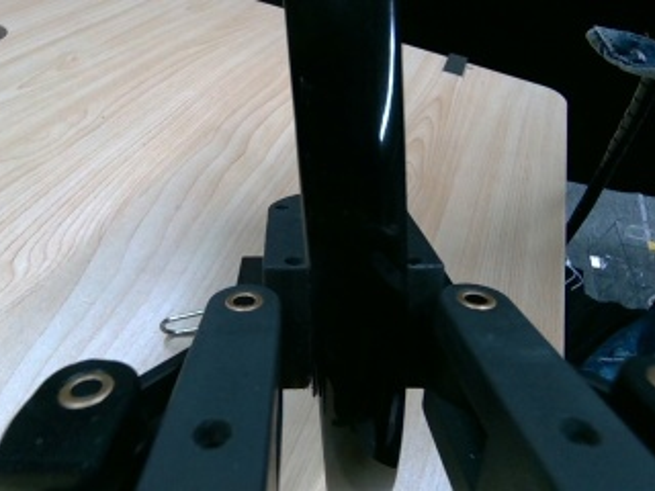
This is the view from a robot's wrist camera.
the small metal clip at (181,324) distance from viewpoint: 216 millimeters
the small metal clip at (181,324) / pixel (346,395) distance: 155 millimeters
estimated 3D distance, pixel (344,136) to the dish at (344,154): 3 millimeters
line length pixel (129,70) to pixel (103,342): 267 millimeters
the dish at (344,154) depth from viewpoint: 70 millimeters
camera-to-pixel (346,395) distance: 81 millimeters
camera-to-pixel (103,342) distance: 202 millimeters
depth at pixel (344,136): 69 millimeters
